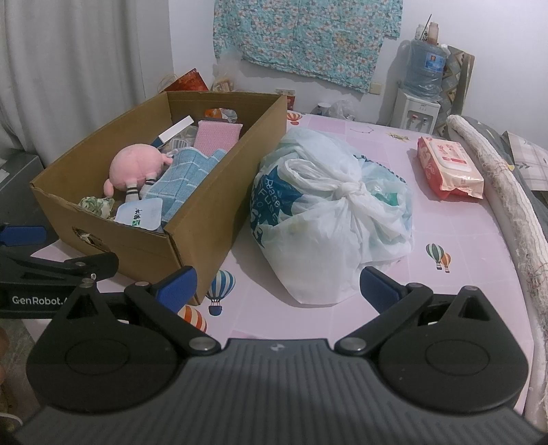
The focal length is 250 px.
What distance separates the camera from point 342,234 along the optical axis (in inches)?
10.89

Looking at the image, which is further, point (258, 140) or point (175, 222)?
point (258, 140)

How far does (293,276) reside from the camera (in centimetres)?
26.8

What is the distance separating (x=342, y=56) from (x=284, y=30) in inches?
17.47

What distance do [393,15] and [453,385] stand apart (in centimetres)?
196.2

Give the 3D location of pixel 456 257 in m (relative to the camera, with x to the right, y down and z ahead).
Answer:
(0.285, 0.064, 0.338)

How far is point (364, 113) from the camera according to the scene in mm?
1729

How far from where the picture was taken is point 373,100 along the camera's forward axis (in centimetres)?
164.5

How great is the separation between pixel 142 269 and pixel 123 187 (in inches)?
7.34

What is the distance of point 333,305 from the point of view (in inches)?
11.35

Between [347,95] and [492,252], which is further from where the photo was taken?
[347,95]

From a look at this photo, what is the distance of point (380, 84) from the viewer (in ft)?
5.086

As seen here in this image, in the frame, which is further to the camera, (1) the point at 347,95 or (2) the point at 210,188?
(1) the point at 347,95

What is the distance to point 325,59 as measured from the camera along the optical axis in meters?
1.519

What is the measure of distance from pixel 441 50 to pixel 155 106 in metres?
1.715

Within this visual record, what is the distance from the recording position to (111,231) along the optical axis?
22.2 cm

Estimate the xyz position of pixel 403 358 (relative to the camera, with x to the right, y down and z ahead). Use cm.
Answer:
(3.0, 3.4, 5.0)

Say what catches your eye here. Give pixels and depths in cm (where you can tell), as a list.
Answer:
- pink table (419, 291)
- knotted white plastic bag (325, 219): 27.5 cm
